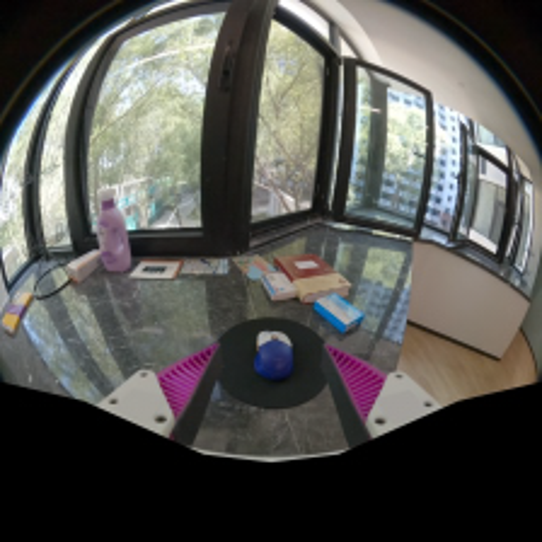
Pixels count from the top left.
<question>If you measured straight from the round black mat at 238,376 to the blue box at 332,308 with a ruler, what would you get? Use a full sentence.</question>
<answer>The Euclidean distance from the round black mat at 238,376 to the blue box at 332,308 measures 10.3 inches.</answer>
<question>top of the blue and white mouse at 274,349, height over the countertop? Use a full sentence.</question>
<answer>Measured up from the countertop, the highest point of the blue and white mouse at 274,349 is at 1.9 inches.</answer>
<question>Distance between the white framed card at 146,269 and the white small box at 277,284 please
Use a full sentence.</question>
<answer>From the white framed card at 146,269 to the white small box at 277,284 it is 16.5 inches.</answer>
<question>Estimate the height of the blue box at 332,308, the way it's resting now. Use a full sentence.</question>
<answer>The blue box at 332,308 stands 1.1 inches high.</answer>
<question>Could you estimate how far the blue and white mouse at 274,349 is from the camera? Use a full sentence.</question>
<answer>From where the picture was taken, the blue and white mouse at 274,349 is about 12.8 inches away.</answer>
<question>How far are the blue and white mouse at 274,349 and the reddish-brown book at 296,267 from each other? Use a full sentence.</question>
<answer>The Euclidean distance from the blue and white mouse at 274,349 to the reddish-brown book at 296,267 measures 13.2 inches.</answer>
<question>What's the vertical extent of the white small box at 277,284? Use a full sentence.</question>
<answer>The white small box at 277,284 stands 0.9 inches high.</answer>
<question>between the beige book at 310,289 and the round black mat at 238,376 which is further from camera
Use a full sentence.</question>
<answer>Between the beige book at 310,289 and the round black mat at 238,376, the more distant from the lens is the beige book.</answer>
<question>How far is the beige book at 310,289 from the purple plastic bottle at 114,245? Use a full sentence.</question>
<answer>Measured in 3D, the distance from the beige book at 310,289 to the purple plastic bottle at 114,245 is 23.8 inches.</answer>
